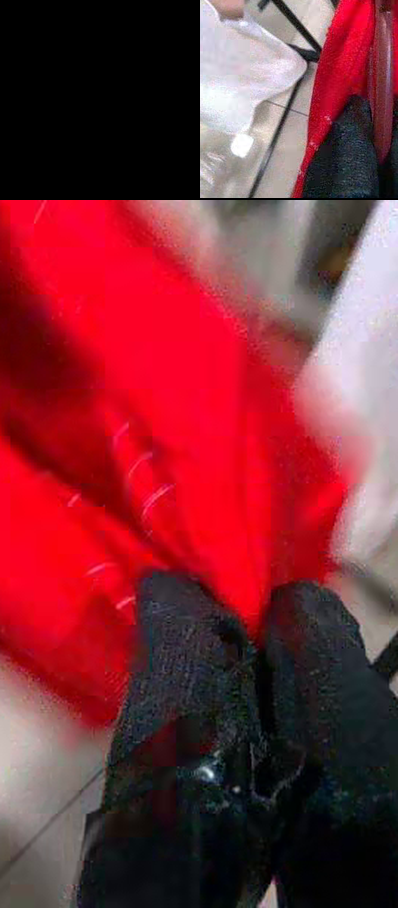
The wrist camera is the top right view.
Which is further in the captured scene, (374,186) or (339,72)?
(339,72)

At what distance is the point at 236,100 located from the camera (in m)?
0.733

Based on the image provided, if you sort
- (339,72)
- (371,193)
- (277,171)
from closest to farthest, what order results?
(371,193)
(339,72)
(277,171)

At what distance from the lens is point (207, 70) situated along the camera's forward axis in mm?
629

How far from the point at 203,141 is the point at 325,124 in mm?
1066

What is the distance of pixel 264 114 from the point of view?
1.017m

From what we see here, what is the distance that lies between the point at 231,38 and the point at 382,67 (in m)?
0.539

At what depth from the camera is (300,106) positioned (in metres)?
0.964

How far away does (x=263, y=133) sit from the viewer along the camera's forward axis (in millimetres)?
998

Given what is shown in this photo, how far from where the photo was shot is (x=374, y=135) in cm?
6.7

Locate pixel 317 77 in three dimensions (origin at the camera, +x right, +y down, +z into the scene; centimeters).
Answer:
(0.6, -0.7, 9.6)

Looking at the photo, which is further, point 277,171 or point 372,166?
point 277,171

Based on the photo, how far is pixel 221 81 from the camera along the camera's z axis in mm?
670

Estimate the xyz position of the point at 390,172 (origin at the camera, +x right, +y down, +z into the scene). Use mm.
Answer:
(20, 16, 62)

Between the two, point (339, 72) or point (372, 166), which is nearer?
point (372, 166)

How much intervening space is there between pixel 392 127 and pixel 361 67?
2.5 cm

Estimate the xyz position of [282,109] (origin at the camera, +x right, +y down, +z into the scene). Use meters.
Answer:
(-0.051, 0.036, 0.987)

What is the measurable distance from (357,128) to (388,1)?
0.031 metres

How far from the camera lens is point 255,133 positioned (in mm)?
1009

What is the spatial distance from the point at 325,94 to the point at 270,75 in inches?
25.49

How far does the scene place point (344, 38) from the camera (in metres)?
0.092

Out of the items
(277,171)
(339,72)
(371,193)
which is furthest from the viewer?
(277,171)

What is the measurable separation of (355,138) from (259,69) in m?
0.643
